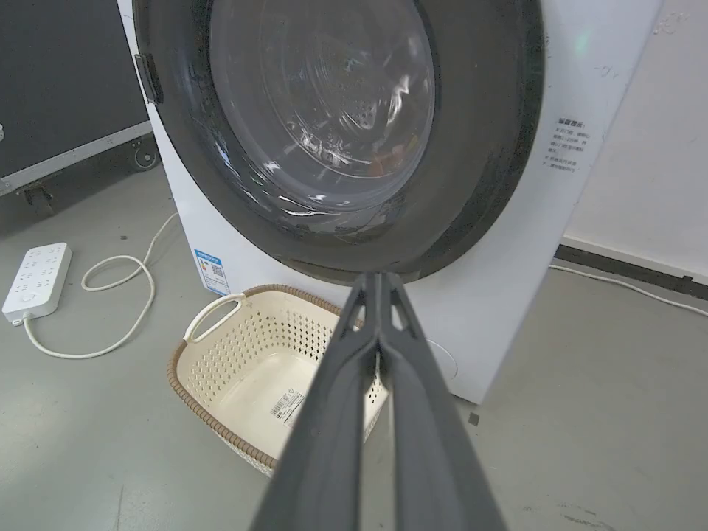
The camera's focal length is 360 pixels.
camera distance difference the spot at 63,445 vs the spot at 484,94 - 27.6 centimetres
the spot at 696,36 depth - 58.6 centimetres
estimated depth of the spot at 131,181 - 125.7 centimetres
the spot at 599,422 depth (from camera) - 60.0 centimetres
the spot at 468,390–the spot at 349,141 distance - 43.0 centimetres
